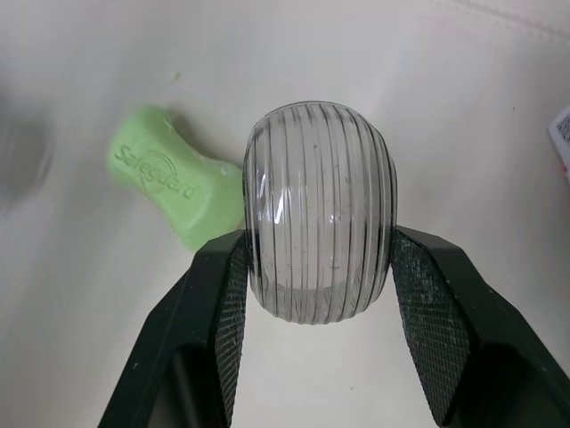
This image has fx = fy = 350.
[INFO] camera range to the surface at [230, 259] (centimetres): 7.9
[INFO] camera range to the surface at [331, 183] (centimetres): 8.9
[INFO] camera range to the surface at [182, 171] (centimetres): 19.4
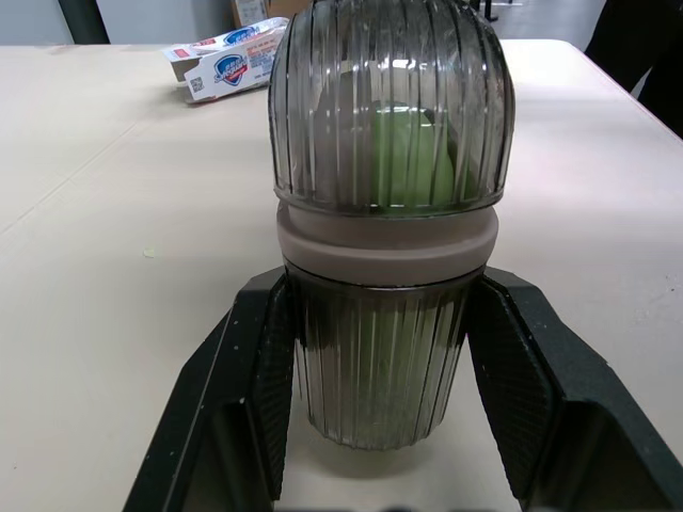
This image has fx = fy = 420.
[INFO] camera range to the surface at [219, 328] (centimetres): 7.2
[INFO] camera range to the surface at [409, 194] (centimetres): 6.9
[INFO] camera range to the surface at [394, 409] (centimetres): 9.6
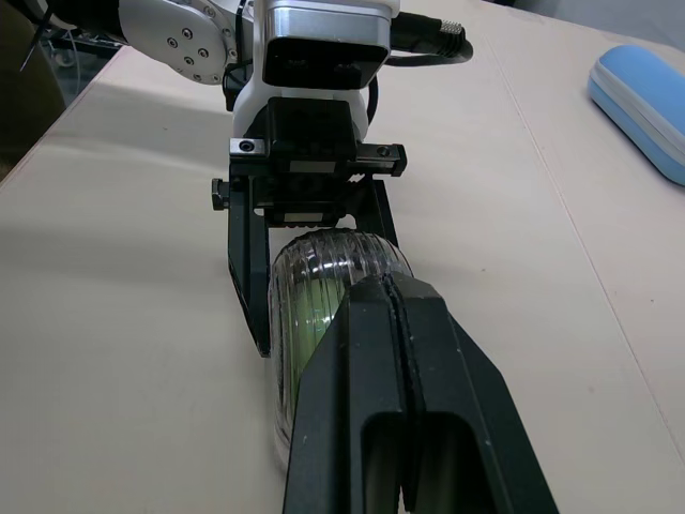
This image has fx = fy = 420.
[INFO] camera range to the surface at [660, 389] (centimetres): 25.5
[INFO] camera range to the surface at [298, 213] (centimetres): 20.0
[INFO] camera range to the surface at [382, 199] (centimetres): 19.2
